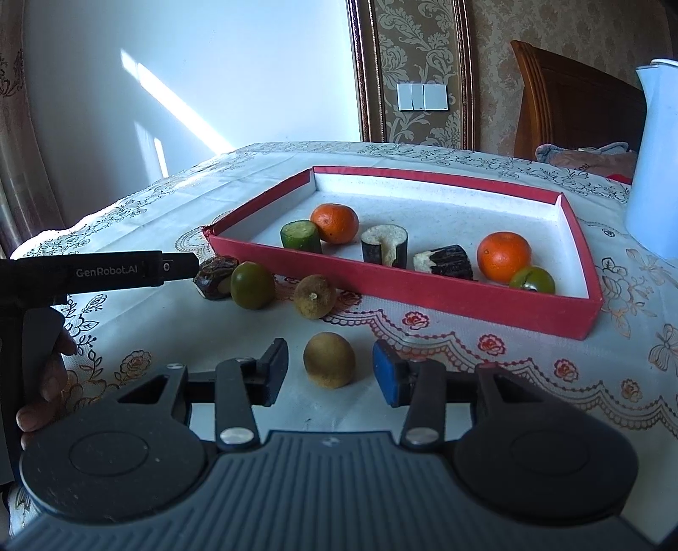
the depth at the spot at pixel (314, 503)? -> 4.0 cm
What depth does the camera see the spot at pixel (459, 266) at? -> 19.0 cm
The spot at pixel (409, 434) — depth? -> 5.7 cm
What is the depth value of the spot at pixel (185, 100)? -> 85.0 cm
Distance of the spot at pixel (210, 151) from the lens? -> 95.6 cm
